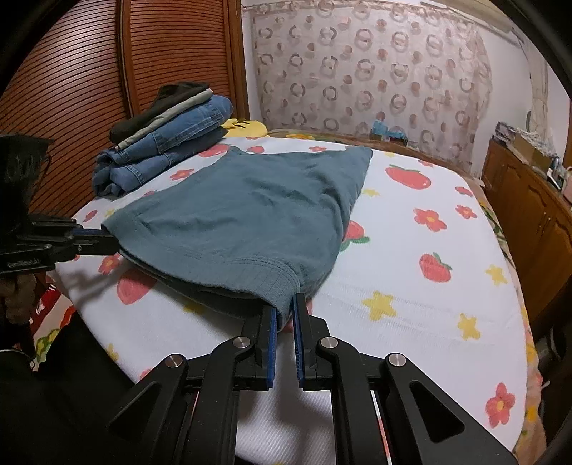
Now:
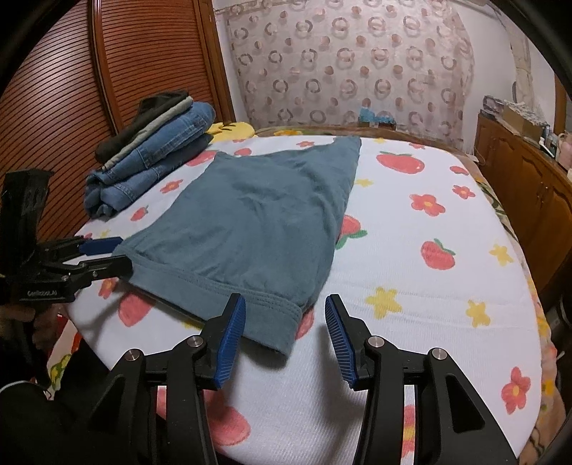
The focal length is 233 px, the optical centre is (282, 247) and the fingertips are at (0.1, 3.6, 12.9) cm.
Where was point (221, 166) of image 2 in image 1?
[234, 160]
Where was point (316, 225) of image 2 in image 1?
[323, 224]
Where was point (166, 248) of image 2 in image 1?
[173, 230]
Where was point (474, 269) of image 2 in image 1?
[469, 286]
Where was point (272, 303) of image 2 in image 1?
[273, 291]
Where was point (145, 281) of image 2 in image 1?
[148, 255]
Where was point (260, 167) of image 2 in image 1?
[272, 165]
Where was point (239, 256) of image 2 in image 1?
[247, 245]
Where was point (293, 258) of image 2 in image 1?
[297, 253]
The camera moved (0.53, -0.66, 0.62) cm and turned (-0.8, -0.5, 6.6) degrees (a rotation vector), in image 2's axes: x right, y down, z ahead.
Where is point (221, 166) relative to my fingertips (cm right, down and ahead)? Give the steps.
In image 1: (234, 160)
Lens distortion: small
Without the rotation = (234, 160) rotated by (0.8, 0.5, -6.6) degrees = (226, 162)
Shift in x = 226 - 221 = 5 px, too small to triangulate
Estimated depth ≈ 31.7 cm
Right of the camera ≈ -8.8 cm
Down from the camera ≈ -11.8 cm
Offset = (right, down, depth) - fingertips = (-8.8, -11.8, 31.7) - (0.1, 3.6, 12.9) = (-8.9, -15.4, 18.8) cm
Between the fingers? no
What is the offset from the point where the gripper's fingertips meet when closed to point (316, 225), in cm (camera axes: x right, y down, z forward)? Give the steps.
In image 1: (323, 224)
Lens distortion: small
Without the rotation = (323, 224) rotated by (0.8, 0.5, -6.6) degrees = (322, 216)
Shift in y = 216 - 225 = -9 px, too small to triangulate
Estimated depth ≈ 19.4 cm
Right of the camera = (x - centre x) * depth / focal length = (316 - 282) * 19.4 / 233 = 2.8 cm
Down from the camera = (y - centre y) * depth / focal length = (225 - 247) * 19.4 / 233 = -1.8 cm
Offset = (right, down, depth) - fingertips = (2.8, -1.8, 19.4) - (0.1, 3.6, 12.9) = (2.7, -5.4, 6.5) cm
Between the fingers? no
